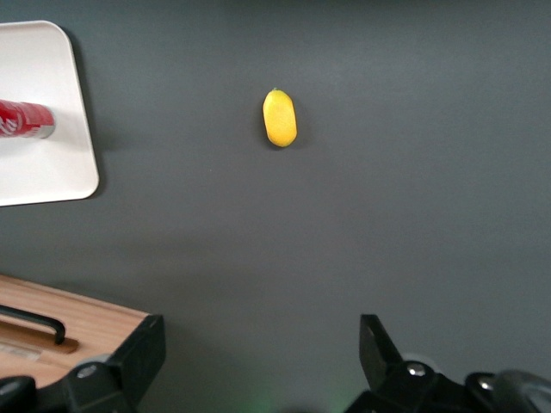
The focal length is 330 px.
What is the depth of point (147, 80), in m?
0.50
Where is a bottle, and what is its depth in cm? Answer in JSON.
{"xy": [23, 118], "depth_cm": 44.0}
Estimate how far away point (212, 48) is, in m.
0.50
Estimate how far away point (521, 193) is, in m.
0.56
